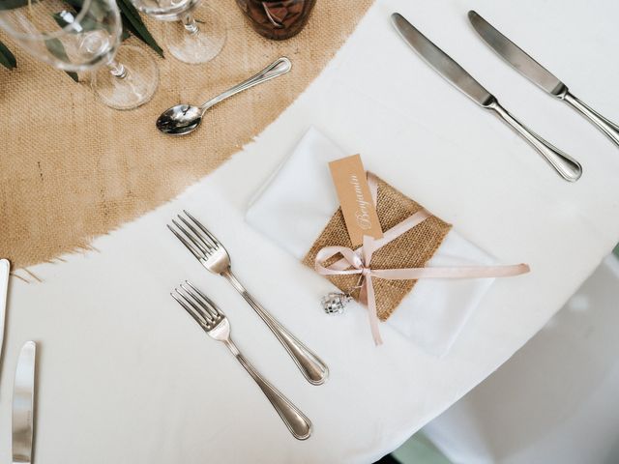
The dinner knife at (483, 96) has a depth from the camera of 65.8 cm.
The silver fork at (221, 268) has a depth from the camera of 66.6 cm.
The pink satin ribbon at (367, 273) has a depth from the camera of 63.4 cm.
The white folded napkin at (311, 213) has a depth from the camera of 65.9 cm.
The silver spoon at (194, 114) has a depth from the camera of 68.1 cm.
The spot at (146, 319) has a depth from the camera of 67.7 cm.
